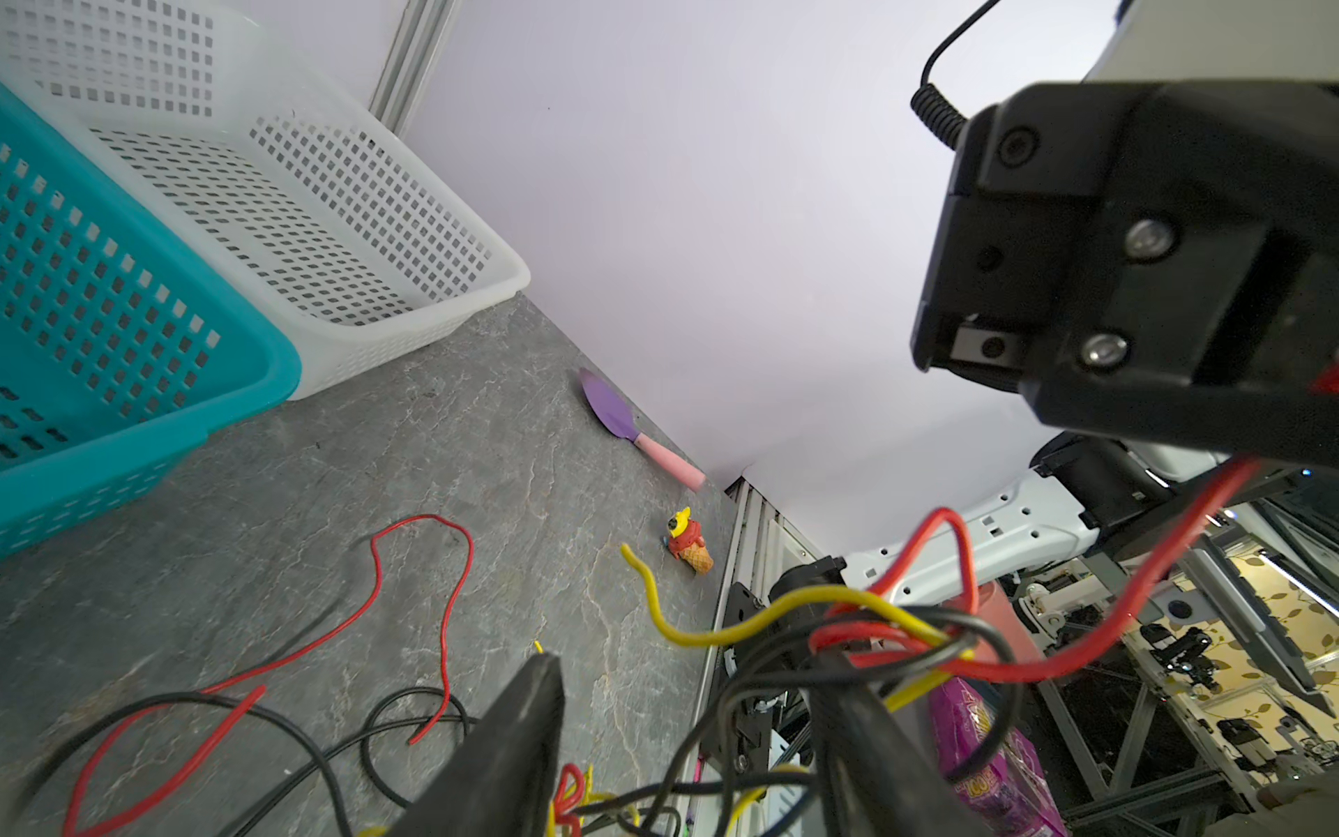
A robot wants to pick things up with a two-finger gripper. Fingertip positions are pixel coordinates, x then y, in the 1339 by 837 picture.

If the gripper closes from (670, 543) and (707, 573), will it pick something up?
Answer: No

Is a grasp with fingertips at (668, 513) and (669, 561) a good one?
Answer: Yes

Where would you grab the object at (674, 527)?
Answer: [[663, 508], [681, 575]]

